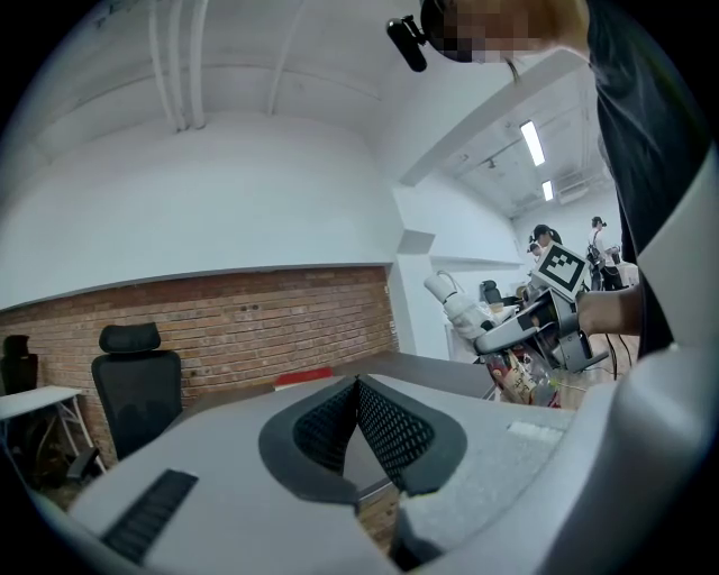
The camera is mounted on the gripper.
the spot at (284, 234) depth: 3 feet
distance from camera to the spot at (400, 306): 5 feet
the spot at (375, 172) camera depth: 5 feet
the spot at (500, 264) depth value: 9 feet
farther from camera (the spot at (494, 246) vs the spot at (294, 284)): The spot at (494, 246)
